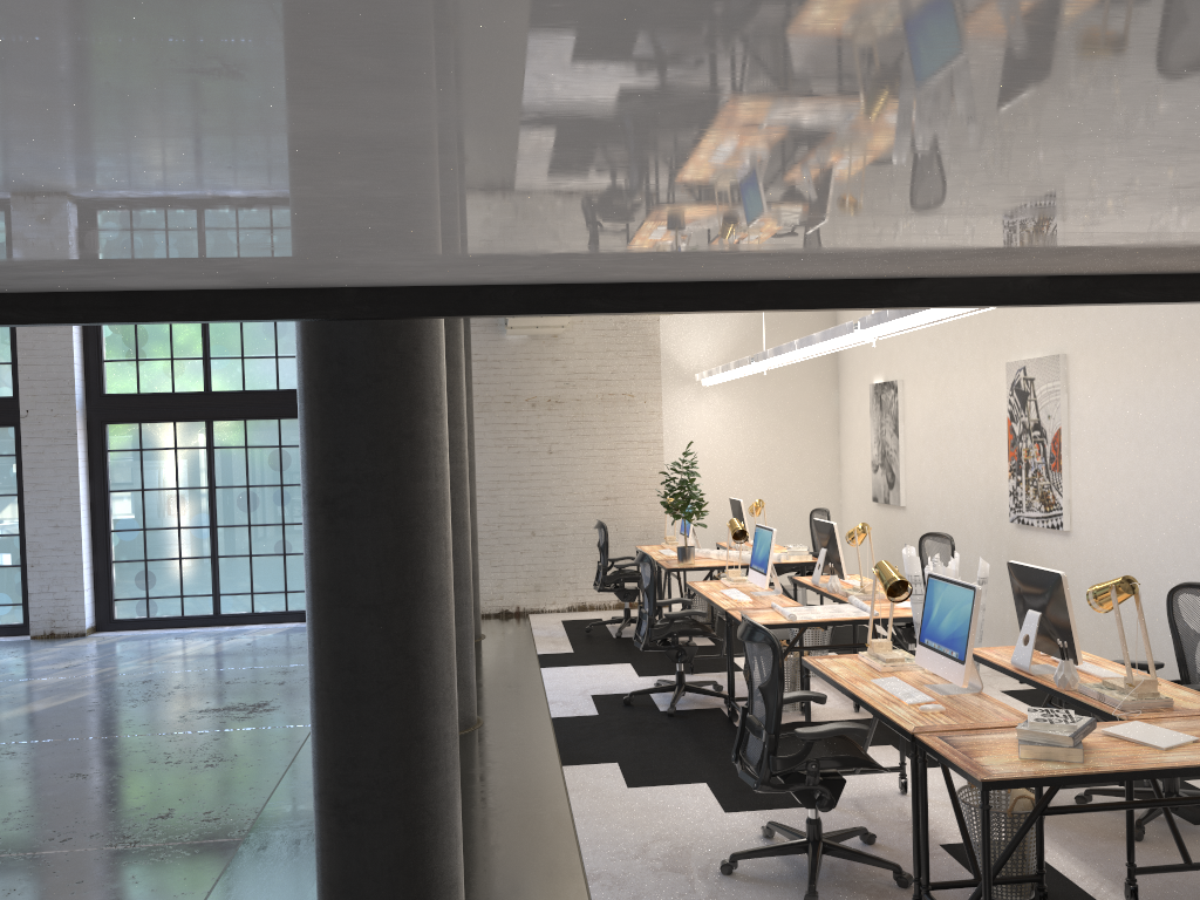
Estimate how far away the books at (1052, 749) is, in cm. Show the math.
Edges: (1018, 742), (1083, 747)
Actual span ≈ 22.4 cm
Apparent span = √((1083 - 1018)² + (747 - 742)²) = 65 px
Focal length ≈ 1040 px
Depth = focal length × actual span / apparent span = 1040 × 22.4 / 65 = 358.4 cm
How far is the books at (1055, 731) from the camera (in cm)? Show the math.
Edges: (1015, 729), (1094, 729)
Actual span ≈ 27.5 cm
Apparent span = 1094 - 1015 = 79 px
Depth = focal length × actual span / apparent span = 1040 × 27.5 / 79 = 362.0 cm
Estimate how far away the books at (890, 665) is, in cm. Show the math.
Edges: (860, 660), (914, 656)
Actual span ≈ 26.0 cm
Apparent span = √((914 - 860)² + (660 - 656)²) = 54 px
Depth = focal length × actual span / apparent span = 1040 × 26.0 / 54 = 500.7 cm
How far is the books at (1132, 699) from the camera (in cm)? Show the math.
Edges: (1078, 687), (1173, 701)
Actual span ≈ 39.3 cm
Apparent span = √((1173 - 1078)² + (701 - 687)²) = 96 px
Depth = focal length × actual span / apparent span = 1040 × 39.3 / 96 = 425.8 cm
